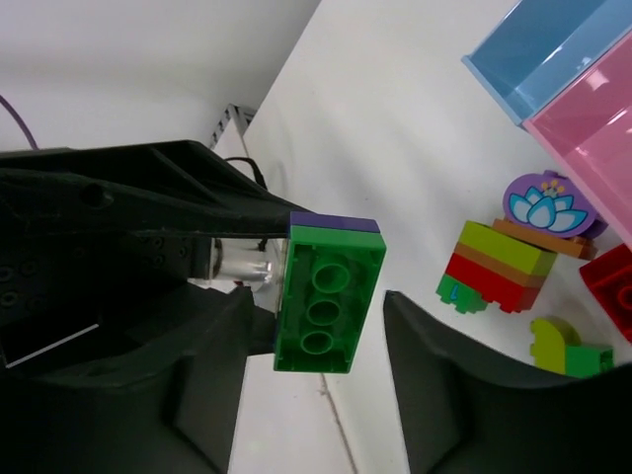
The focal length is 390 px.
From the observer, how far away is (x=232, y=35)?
2.151 ft

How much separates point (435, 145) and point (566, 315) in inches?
7.54

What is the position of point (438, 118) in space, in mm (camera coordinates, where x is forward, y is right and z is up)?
(381, 114, 121)

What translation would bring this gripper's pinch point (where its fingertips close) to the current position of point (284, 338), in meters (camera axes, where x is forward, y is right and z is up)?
(0.001, -0.012, -0.016)

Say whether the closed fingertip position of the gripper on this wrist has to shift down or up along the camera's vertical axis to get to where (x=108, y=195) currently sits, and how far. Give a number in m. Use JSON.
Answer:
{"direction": "up", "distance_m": 0.037}

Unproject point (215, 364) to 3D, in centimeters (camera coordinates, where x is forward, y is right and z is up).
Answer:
(9.8, -2.7, -3.1)

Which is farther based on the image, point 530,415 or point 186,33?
point 186,33

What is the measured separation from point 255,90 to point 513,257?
24.61 inches

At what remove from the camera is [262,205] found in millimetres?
157

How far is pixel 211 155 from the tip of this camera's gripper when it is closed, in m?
0.08

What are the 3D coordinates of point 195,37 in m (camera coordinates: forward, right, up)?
(0.641, -0.213, 0.341)

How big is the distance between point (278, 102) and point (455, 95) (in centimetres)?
33.5

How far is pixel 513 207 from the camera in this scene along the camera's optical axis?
28.6 cm

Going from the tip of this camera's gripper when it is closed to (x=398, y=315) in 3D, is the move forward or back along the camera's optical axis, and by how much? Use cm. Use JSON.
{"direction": "back", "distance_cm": 2.8}

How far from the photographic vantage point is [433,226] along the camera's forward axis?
1.225ft

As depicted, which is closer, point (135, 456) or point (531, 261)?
point (135, 456)

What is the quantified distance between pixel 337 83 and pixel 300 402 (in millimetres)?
417

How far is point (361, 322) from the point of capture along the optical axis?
14.5 cm

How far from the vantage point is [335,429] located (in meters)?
0.44

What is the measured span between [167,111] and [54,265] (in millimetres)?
673

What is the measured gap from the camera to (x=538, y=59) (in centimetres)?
30.1

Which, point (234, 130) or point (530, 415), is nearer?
point (530, 415)

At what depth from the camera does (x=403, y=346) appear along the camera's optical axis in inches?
4.53

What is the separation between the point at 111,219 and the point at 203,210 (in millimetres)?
31

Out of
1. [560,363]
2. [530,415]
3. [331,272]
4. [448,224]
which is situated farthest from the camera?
[448,224]

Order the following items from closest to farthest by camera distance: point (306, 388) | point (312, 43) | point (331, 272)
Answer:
point (331, 272) → point (306, 388) → point (312, 43)

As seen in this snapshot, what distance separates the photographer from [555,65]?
29.8 cm
